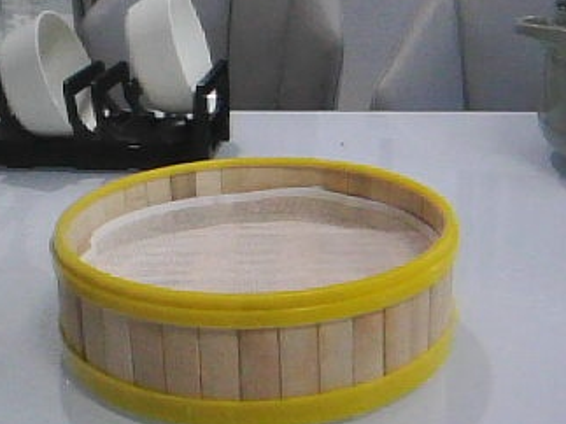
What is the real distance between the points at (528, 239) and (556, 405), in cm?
22.0
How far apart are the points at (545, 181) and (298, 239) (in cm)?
29.7
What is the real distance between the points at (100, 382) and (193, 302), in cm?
7.4
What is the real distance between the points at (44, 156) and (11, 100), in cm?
5.6
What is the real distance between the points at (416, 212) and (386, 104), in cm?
52.3
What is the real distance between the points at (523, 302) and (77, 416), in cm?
27.1
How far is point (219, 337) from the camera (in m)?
0.384
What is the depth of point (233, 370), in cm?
38.9
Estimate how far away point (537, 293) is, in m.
0.541
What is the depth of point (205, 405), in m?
0.395
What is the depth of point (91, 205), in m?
0.511
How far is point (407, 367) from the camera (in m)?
0.420
